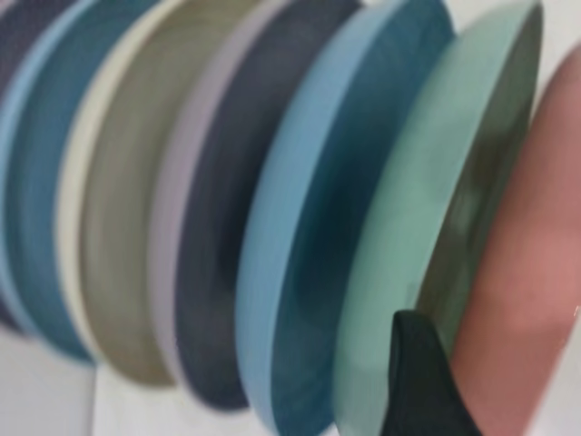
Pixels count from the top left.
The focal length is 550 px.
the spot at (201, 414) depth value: 44.2 centimeters
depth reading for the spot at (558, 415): 34.0 centimeters
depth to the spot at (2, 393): 51.3 centimeters
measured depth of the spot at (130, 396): 47.2 centimeters
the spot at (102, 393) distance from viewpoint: 48.3 centimeters
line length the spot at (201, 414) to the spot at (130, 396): 7.1 centimeters
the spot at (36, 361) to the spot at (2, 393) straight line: 5.0 centimeters
